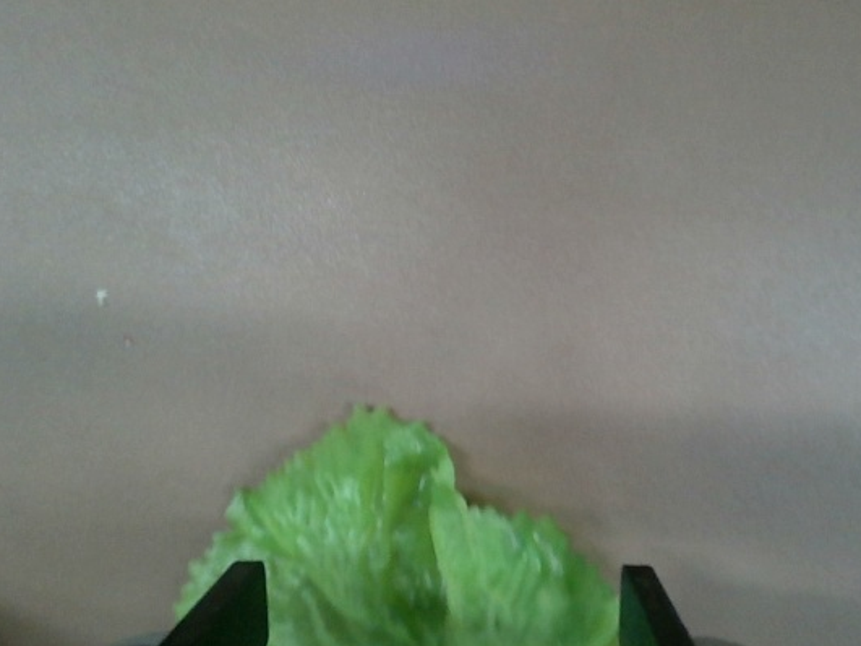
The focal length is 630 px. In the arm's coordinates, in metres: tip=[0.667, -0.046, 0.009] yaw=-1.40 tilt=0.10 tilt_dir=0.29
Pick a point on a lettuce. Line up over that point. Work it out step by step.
Lettuce: pixel (433, 617)
Spot straight below the gripper: (448, 581)
Error right in the picture ~ -0.004 m
Error up in the picture ~ -0.011 m
Picture right, in the arm's axes = (cos(yaw), sin(yaw)) = (cos(-1.40), sin(-1.40)) = (0.170, -0.985)
Picture up, in the arm's axes = (-sin(yaw), cos(yaw)) = (0.985, 0.170)
Move = error right * picture right + error up * picture up = -0.004 * (0.170, -0.985) + (-0.011) * (0.985, 0.170) = (-0.012, 0.002) m
New position = tip + move = (0.667, -0.046) + (-0.012, 0.002) = (0.655, -0.044) m
Distance to move = sqrt((-0.012)**2 + 0.002**2) = 0.012 m
Lined up before moving (within 0.02 m)? 0.012 < 0.02, so yes
